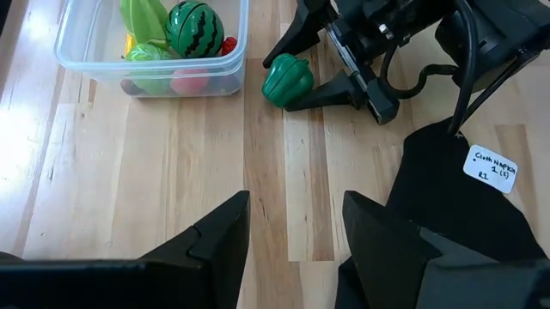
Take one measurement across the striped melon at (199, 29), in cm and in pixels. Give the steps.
Physical span ~ 5.9 cm
Edge pixels: (166, 29), (223, 29)
Span in pixels = 223 - 166 = 57 px
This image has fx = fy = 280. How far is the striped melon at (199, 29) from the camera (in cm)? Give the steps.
Depth = focal length * physical span / span in pixels = 280 * 5.9 / 57 = 29.0 cm
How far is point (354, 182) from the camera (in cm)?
28.4
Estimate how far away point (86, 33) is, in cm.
27.8
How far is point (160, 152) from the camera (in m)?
0.30
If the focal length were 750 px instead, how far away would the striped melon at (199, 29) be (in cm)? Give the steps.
Depth = focal length * physical span / span in pixels = 750 * 5.9 / 57 = 77.6 cm
